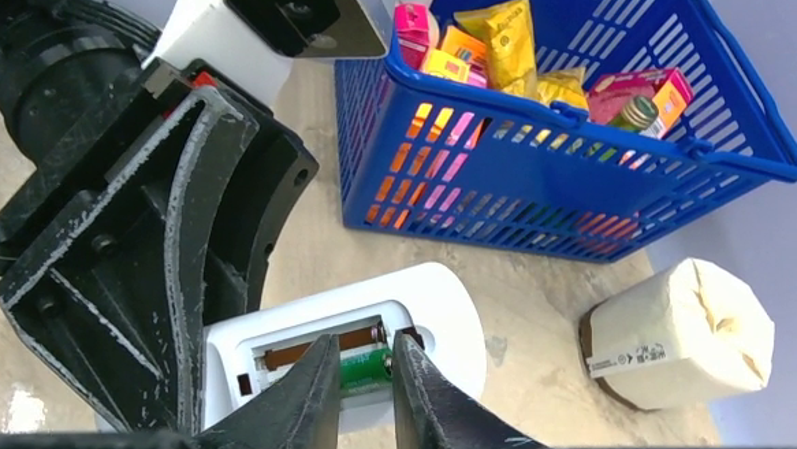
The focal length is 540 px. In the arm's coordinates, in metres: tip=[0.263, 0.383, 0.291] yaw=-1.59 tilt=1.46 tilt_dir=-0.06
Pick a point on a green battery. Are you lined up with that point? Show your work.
Green battery: pixel (362, 368)
Spot straight below the gripper: (354, 359)
Gap right in the image ≈ 0.003 m
Gap up in the image ≈ -0.002 m
Image right, in the arm's axes = (cos(yaw), sin(yaw)) = (cos(-1.59), sin(-1.59)) = (-0.019, -1.000)
Image up, in the arm's axes = (-sin(yaw), cos(yaw)) = (1.000, -0.019)
Move = gap right × image right + gap up × image up = 0.003 × (-0.019, -1.000) + (-0.002) × (1.000, -0.019) = (-0.002, -0.003) m
Target = tip + move = (0.263, 0.383) + (-0.002, -0.003) = (0.261, 0.380) m
Length of the move = √((-0.002)² + (-0.003)²) = 0.004 m
Lined up (within 0.02 m)? 0.004 < 0.02, so yes
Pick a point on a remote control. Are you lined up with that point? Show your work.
Remote control: pixel (447, 315)
Spot straight below the gripper: (354, 359)
Gap right in the image ≈ 0.024 m
Gap up in the image ≈ 0.010 m
Image right, in the arm's axes = (cos(yaw), sin(yaw)) = (cos(-1.59), sin(-1.59)) = (-0.019, -1.000)
Image up, in the arm's axes = (-sin(yaw), cos(yaw)) = (1.000, -0.019)
Move = gap right × image right + gap up × image up = 0.024 × (-0.019, -1.000) + 0.010 × (1.000, -0.019) = (0.010, -0.024) m
Target = tip + move = (0.263, 0.383) + (0.010, -0.024) = (0.273, 0.359) m
Length of the move = √(0.010² + (-0.024)²) = 0.026 m
Lined up (within 0.02 m)? 0.026 ≥ 0.02, so no
